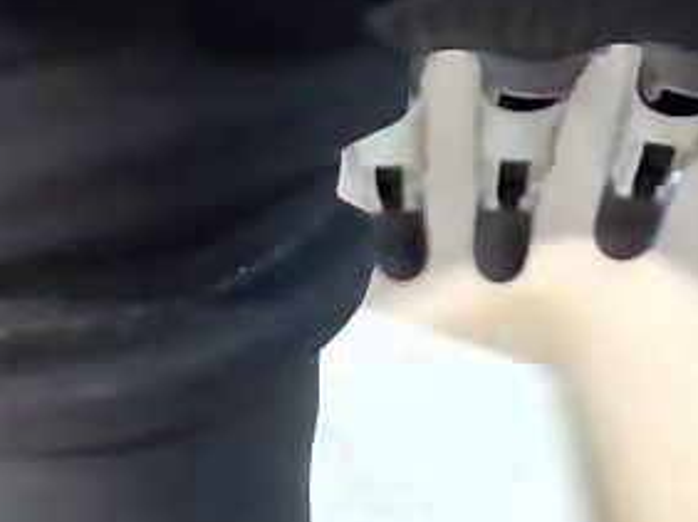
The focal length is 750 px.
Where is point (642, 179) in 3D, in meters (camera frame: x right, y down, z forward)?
(0.062, -0.018, 0.154)

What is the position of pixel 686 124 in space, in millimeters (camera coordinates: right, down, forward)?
(58, -24, 126)

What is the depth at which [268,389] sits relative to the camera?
5.7 cm

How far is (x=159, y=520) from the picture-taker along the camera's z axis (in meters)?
0.058

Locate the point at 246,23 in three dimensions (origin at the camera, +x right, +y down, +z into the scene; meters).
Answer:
(-0.005, -0.013, 0.045)

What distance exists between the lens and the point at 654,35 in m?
0.072

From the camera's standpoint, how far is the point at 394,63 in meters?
0.057

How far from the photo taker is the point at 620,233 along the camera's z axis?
0.556ft

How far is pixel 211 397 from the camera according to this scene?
0.180 ft

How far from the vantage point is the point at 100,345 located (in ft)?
0.172

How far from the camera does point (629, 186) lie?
15.7 centimetres

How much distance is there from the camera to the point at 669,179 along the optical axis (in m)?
0.163
